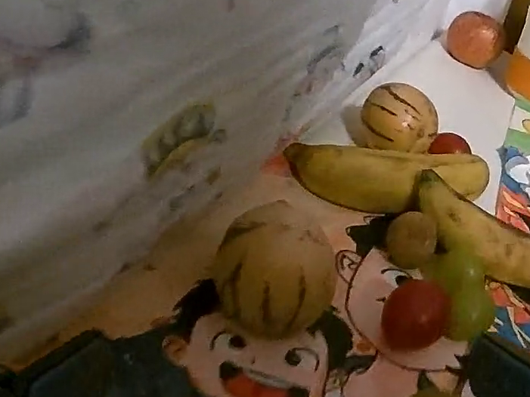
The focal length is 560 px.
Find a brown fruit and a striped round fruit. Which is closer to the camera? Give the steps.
Brown fruit: at (475, 37), depth ≈ 54.5 cm
Striped round fruit: at (396, 115), depth ≈ 33.9 cm
Comparison: 33.9 < 54.5
Answer: striped round fruit
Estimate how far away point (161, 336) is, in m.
0.207
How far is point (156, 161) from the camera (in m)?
0.160
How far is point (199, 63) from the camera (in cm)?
15.8
